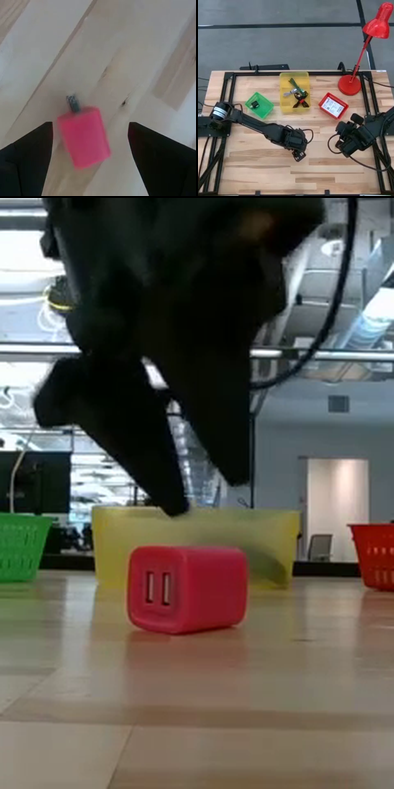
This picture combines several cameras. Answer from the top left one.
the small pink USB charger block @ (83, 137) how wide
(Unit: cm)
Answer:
3.4 cm
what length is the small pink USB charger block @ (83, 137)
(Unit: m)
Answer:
0.061 m
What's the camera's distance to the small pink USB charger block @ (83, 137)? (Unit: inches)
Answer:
5.2 in
